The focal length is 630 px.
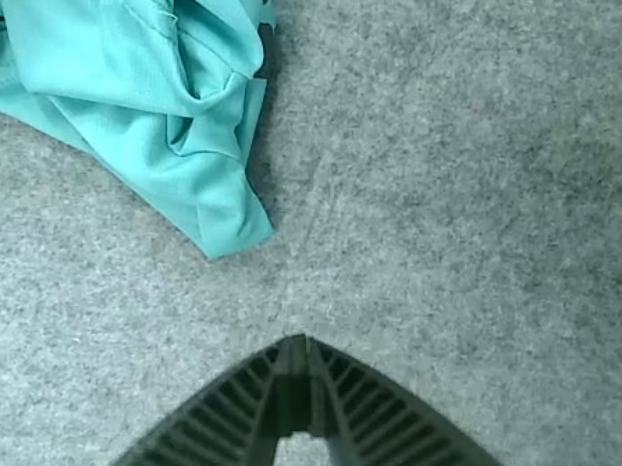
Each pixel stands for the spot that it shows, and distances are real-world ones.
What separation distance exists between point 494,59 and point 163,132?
0.133 m

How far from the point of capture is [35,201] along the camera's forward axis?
0.882 ft

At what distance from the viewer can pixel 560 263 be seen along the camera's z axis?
25.2cm

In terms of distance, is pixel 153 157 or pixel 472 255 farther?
pixel 472 255

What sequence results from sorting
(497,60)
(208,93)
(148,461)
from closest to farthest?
(148,461), (208,93), (497,60)

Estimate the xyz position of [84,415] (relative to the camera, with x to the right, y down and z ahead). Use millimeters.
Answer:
(-96, 77, 271)

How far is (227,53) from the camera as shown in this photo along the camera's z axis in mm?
222

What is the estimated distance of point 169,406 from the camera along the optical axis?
0.878ft

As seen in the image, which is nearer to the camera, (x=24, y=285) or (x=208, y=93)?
(x=208, y=93)

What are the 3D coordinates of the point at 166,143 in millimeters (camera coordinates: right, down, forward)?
(-53, -33, 234)

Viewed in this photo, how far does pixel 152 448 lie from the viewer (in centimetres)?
9.7

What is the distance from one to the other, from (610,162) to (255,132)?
0.144m

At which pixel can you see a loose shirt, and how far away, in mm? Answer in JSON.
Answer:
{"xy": [125, 64], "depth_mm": 224}

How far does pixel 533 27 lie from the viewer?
9.80 inches

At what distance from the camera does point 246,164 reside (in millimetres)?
260

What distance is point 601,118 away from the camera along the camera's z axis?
9.76 inches

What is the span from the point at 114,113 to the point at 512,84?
154 millimetres

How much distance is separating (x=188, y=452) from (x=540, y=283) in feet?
0.635
